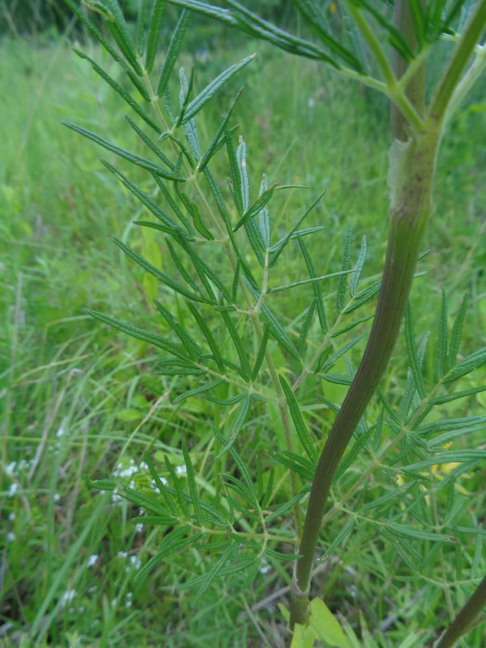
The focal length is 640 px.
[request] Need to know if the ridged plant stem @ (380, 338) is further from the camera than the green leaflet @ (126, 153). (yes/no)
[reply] No
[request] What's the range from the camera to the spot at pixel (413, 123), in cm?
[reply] 12.2 centimetres
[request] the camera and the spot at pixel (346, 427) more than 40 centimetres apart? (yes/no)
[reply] No
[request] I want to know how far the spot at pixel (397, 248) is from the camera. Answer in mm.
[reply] 131 millimetres
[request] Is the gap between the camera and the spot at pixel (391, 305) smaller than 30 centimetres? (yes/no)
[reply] Yes
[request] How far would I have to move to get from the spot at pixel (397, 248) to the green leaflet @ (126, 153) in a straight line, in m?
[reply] 0.078 metres
